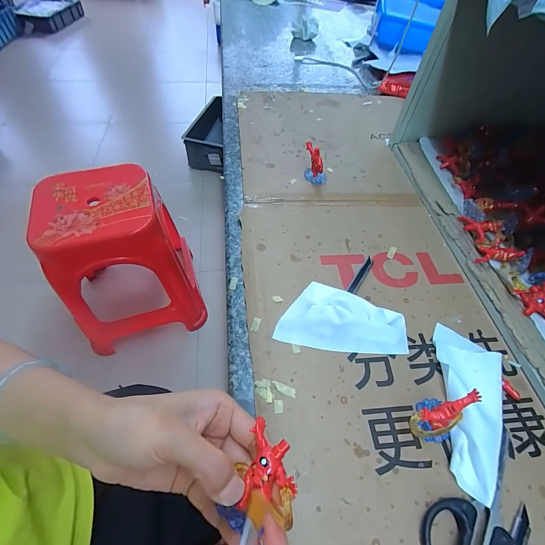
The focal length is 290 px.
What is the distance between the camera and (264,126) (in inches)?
20.78

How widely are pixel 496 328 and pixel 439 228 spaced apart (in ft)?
0.48

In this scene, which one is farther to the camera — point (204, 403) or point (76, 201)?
point (76, 201)

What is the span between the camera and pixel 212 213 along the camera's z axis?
1455 millimetres

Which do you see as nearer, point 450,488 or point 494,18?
point 450,488

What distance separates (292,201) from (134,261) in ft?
1.74

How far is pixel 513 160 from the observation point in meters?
0.44

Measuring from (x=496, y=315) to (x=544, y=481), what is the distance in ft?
0.49

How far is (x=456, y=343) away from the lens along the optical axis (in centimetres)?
30.6

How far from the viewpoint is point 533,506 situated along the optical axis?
230 millimetres

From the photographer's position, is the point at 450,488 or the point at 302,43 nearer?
the point at 450,488

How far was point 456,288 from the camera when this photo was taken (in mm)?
348

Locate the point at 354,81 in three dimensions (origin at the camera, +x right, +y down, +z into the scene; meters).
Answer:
(0.198, -0.461, 0.693)

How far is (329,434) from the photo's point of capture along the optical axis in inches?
9.76

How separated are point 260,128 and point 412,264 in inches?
14.18

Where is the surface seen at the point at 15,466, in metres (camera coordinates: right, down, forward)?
(-0.234, 0.176, 0.261)

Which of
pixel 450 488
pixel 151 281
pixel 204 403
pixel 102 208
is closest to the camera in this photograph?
pixel 204 403

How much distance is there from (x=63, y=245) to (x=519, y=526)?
85.4 cm

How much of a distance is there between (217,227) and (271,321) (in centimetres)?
119.3

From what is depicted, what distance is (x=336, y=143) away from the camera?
1.691 ft

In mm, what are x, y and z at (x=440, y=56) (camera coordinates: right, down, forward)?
(237, -305, 406)

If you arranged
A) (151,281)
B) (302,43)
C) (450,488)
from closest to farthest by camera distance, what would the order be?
(450,488) < (302,43) < (151,281)

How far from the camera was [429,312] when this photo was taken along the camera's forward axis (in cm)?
32.6
